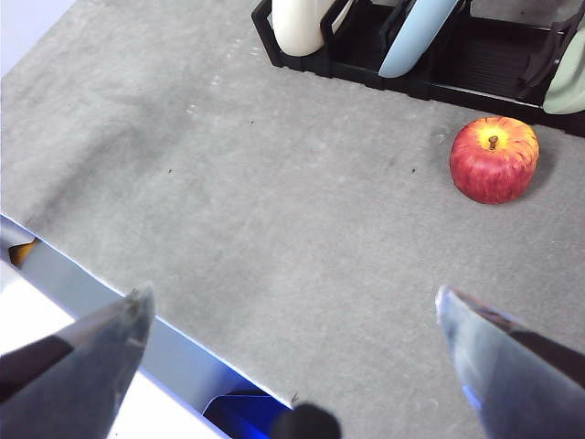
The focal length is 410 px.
Input: Camera distance of the point at x=494, y=400?
A. 7 centimeters
B. 10 centimeters
C. 5 centimeters
D. 3 centimeters
Output: B.
Input: Estimate the true distance between the point at x=246, y=290 and the point at x=265, y=280.
A. 4 centimeters
B. 8 centimeters
C. 2 centimeters
D. 1 centimeter
Output: C.
Input: Distance of the point at x=246, y=290 from the lens?
A. 235 centimeters
B. 42 centimeters
C. 74 centimeters
D. 132 centimeters
Output: B.
Input: Guess how far the point at x=131, y=113 is from the lens.
A. 60 centimeters
B. 135 centimeters
C. 90 centimeters
Output: A.
Input: What's the range from the camera to the point at x=265, y=280?
A. 85 centimeters
B. 41 centimeters
Output: B.
Input: The point at x=90, y=189: how much farther than the point at x=85, y=349?
A. 22 centimeters
B. 46 centimeters
Output: B.
Input: The point at x=158, y=206 is how far from the camera?
A. 50 centimeters
B. 92 centimeters
C. 167 centimeters
D. 28 centimeters
Output: A.
